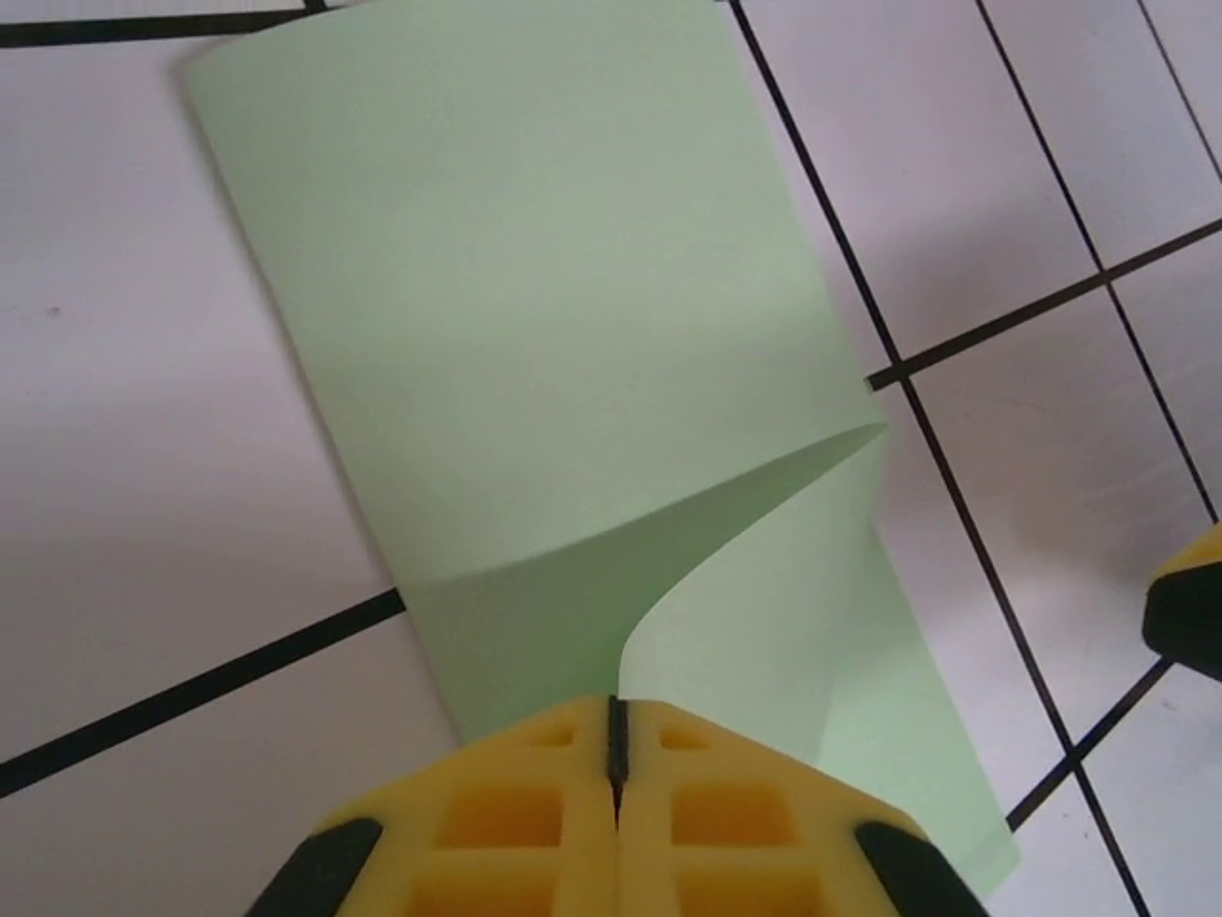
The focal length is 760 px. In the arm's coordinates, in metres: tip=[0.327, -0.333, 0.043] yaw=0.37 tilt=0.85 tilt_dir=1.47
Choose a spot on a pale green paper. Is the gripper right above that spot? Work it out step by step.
Pale green paper: pixel (516, 209)
Spot straight below the gripper: (526, 722)
Gap right in the picture ≈ -0.006 m
Gap up in the picture ≈ 0.092 m
Picture right, in the arm's axes = (cos(yaw), sin(yaw)) = (cos(0.37), sin(0.37)) = (0.932, 0.362)
Picture up, in the arm's axes = (-sin(yaw), cos(yaw)) = (-0.362, 0.932)
Move = gap right × picture right + gap up × picture up = -0.006 × (0.932, 0.362) + 0.092 × (-0.362, 0.932) = (-0.039, 0.084) m
Target = tip + move = (0.327, -0.333) + (-0.039, 0.084) = (0.288, -0.249) m
Length of the move = √((-0.039)² + 0.084²) = 0.093 m
Lined up (within 0.02 m)? 0.093 ≥ 0.02, so no
